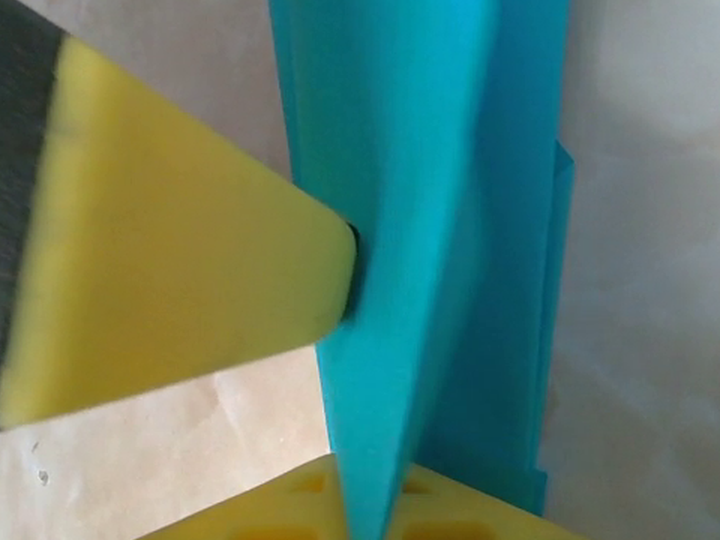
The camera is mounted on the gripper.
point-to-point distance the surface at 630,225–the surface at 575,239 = 0.008 m.
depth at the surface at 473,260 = 0.087 m.
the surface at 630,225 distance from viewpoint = 0.080 m.
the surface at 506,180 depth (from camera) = 0.087 m.
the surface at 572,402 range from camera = 0.082 m.
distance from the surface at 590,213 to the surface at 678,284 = 0.015 m.
